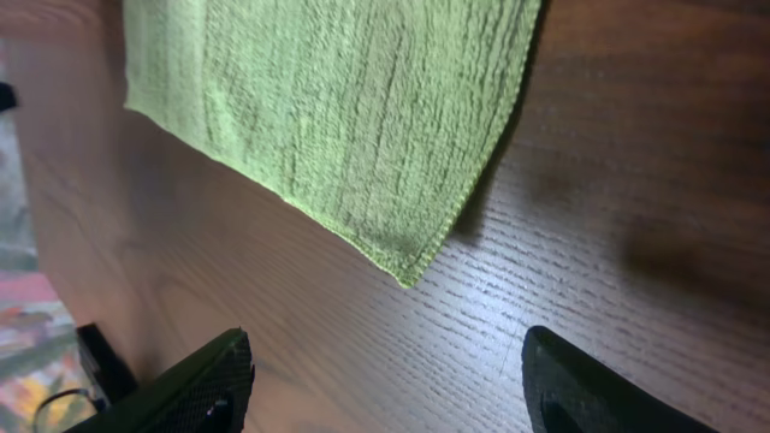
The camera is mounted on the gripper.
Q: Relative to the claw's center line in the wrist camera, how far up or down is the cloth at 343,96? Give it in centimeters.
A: Up 4.9 centimeters
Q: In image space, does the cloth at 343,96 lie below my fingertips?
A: No
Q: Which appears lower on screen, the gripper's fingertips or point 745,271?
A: The gripper's fingertips
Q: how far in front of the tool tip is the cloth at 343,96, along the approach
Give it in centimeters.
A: 9.2 centimeters
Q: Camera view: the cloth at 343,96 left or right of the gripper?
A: Left
